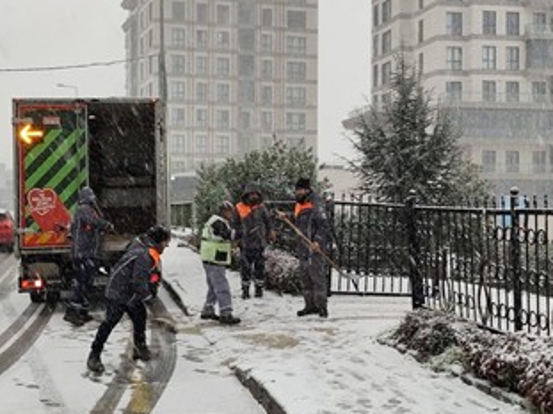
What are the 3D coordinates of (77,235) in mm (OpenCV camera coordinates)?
(-2589, 373, 10647)

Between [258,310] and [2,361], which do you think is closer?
[2,361]

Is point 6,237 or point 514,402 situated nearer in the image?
point 514,402

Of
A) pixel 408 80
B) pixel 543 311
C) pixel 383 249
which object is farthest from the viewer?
pixel 408 80

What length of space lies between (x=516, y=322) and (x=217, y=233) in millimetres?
4560

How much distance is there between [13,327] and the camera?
1057cm

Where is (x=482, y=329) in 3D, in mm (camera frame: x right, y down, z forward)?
(1768, 1060, 7461)

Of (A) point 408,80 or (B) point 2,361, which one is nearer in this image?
(B) point 2,361

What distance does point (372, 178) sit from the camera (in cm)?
2116

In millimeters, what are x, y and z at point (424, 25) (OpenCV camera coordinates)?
(11939, -14809, 69445)

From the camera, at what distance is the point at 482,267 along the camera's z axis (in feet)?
25.0

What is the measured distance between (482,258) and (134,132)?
7620 millimetres

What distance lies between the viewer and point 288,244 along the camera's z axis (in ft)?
48.2

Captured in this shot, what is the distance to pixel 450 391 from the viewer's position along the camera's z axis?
21.4 feet

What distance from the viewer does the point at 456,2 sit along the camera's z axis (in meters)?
68.2

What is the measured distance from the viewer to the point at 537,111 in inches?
2641

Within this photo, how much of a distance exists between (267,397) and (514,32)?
220 ft

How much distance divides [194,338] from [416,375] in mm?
3466

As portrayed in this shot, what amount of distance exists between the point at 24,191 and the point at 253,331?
4.26 meters

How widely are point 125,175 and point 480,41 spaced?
57611mm

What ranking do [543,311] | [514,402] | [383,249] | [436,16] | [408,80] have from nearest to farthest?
1. [514,402]
2. [543,311]
3. [383,249]
4. [408,80]
5. [436,16]

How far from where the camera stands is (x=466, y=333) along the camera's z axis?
742 centimetres

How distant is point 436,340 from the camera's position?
7.67 meters
